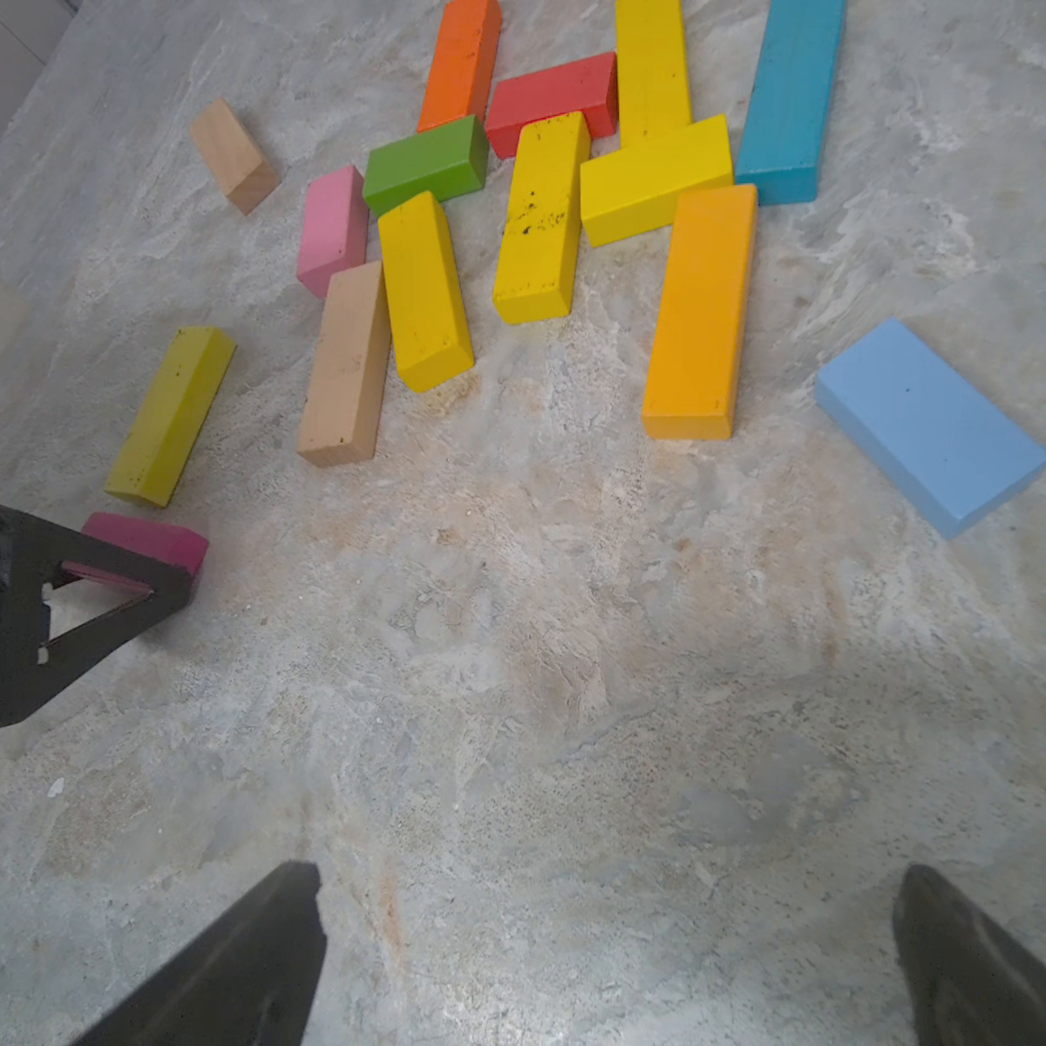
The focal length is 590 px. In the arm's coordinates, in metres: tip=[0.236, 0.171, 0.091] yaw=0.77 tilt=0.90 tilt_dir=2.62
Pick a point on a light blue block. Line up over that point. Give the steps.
Light blue block: pixel (931, 430)
Going straight down, the gripper lands at: (699, 856)
Gap right in the picture ~ 0.076 m
Gap up in the picture ~ 0.106 m
Picture right, in the arm's axes = (cos(yaw), sin(yaw)) = (cos(0.77), sin(0.77)) = (0.718, 0.696)
Picture up, in the arm's axes = (-sin(yaw), cos(yaw)) = (-0.696, 0.718)
Move = gap right * picture right + gap up * picture up = 0.076 * (0.718, 0.696) + 0.106 * (-0.696, 0.718) = (-0.019, 0.129) m
New position = tip + move = (0.236, 0.171) + (-0.019, 0.129) = (0.217, 0.300) m
Distance to move = sqrt((-0.019)**2 + 0.129**2) = 0.130 m
Lined up before moving (within 0.02 m)? 0.130 >= 0.02, so no
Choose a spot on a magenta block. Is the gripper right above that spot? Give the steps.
Magenta block: pixel (338, 215)
Going straight down, the gripper lands at: (699, 856)
Gap right in the picture ~ -0.163 m
Gap up in the picture ~ 0.271 m
Picture right, in the arm's axes = (cos(yaw), sin(yaw)) = (cos(0.77), sin(0.77)) = (0.718, 0.696)
Picture up, in the arm's axes = (-sin(yaw), cos(yaw)) = (-0.696, 0.718)
Move = gap right * picture right + gap up * picture up = -0.163 * (0.718, 0.696) + 0.271 * (-0.696, 0.718) = (-0.306, 0.081) m
New position = tip + move = (0.236, 0.171) + (-0.306, 0.081) = (-0.070, 0.252) m
Distance to move = sqrt((-0.306)**2 + 0.081**2) = 0.317 m
Lined up (within 0.02 m)? 0.317 >= 0.02, so no
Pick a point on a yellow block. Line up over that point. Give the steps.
Yellow block: pixel (164, 433)
Going straight down, the gripper lands at: (699, 856)
Gap right in the picture ~ -0.249 m
Gap up in the picture ~ 0.169 m
Picture right, in the arm's axes = (cos(yaw), sin(yaw)) = (cos(0.77), sin(0.77)) = (0.718, 0.696)
Picture up, in the arm's axes = (-sin(yaw), cos(yaw)) = (-0.696, 0.718)
Move = gap right * picture right + gap up * picture up = -0.249 * (0.718, 0.696) + 0.169 * (-0.696, 0.718) = (-0.296, -0.052) m
New position = tip + move = (0.236, 0.171) + (-0.296, -0.052) = (-0.060, 0.119) m
Distance to move = sqrt((-0.296)**2 + (-0.052)**2) = 0.301 m
Lined up before moving (within 0.02 m)? 0.301 >= 0.02, so no
